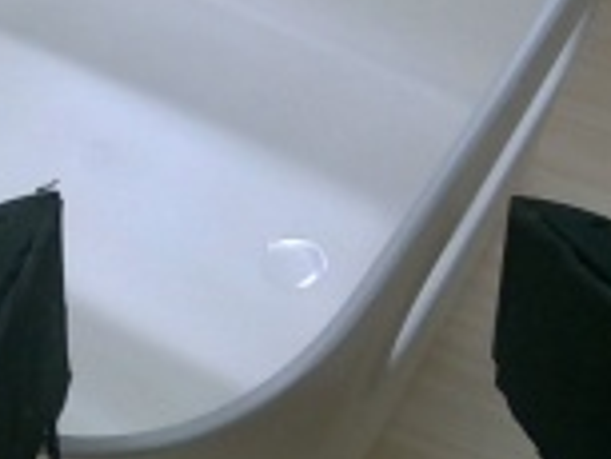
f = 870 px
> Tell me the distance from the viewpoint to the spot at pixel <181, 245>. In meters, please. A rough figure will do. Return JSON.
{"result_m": 0.26}
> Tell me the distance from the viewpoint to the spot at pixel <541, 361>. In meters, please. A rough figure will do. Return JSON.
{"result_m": 0.09}
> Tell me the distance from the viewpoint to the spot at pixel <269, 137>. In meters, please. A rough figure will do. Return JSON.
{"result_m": 0.28}
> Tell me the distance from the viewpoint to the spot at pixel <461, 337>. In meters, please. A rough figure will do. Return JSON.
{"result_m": 0.25}
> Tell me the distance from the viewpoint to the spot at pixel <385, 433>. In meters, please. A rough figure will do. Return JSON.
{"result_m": 0.24}
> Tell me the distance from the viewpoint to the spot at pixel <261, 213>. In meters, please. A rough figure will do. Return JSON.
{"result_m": 0.27}
